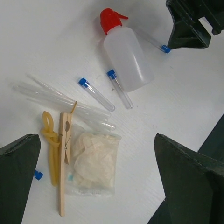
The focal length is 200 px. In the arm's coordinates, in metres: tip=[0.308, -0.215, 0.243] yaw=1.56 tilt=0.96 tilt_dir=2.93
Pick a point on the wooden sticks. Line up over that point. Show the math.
Wooden sticks: at (63, 173)
Spot straight below the gripper: (65, 130)
Offset right in the image ≈ -0.002 m
Offset up in the image ≈ -0.072 m
Image right, in the arm's axes = (cos(yaw), sin(yaw)) = (cos(1.56), sin(1.56)) = (0.011, 1.000)
Image up, in the arm's axes = (-sin(yaw), cos(yaw)) = (-1.000, 0.011)
Move = offset right × image right + offset up × image up = -0.002 × (0.011, 1.000) + (-0.072) × (-1.000, 0.011) = (0.072, -0.003) m
Goal = tip + move = (0.308, -0.215) + (0.072, -0.003) = (0.380, -0.218) m
Length of the move = √(0.072² + (-0.003)²) = 0.072 m
Lined up already (within 0.02 m)? 0.072 ≥ 0.02, so no
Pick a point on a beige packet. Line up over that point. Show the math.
Beige packet: at (93, 161)
Spot straight below the gripper: (65, 130)
Offset right in the image ≈ 0.050 m
Offset up in the image ≈ -0.053 m
Image right, in the arm's axes = (cos(yaw), sin(yaw)) = (cos(1.56), sin(1.56)) = (0.011, 1.000)
Image up, in the arm's axes = (-sin(yaw), cos(yaw)) = (-1.000, 0.011)
Move = offset right × image right + offset up × image up = 0.050 × (0.011, 1.000) + (-0.053) × (-1.000, 0.011) = (0.054, 0.049) m
Goal = tip + move = (0.308, -0.215) + (0.054, 0.049) = (0.362, -0.166) m
Length of the move = √(0.054² + 0.049²) = 0.073 m
Lined up already (within 0.02 m)? 0.073 ≥ 0.02, so no
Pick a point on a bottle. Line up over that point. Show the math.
Bottle: at (128, 56)
Spot straight below the gripper: (65, 130)
Offset right in the image ≈ 0.103 m
Offset up in the image ≈ 0.127 m
Image right, in the arm's axes = (cos(yaw), sin(yaw)) = (cos(1.56), sin(1.56)) = (0.011, 1.000)
Image up, in the arm's axes = (-sin(yaw), cos(yaw)) = (-1.000, 0.011)
Move = offset right × image right + offset up × image up = 0.103 × (0.011, 1.000) + 0.127 × (-1.000, 0.011) = (-0.126, 0.104) m
Goal = tip + move = (0.308, -0.215) + (-0.126, 0.104) = (0.182, -0.111) m
Length of the move = √((-0.126)² + 0.104²) = 0.163 m
Lined up already (within 0.02 m)? 0.163 ≥ 0.02, so no
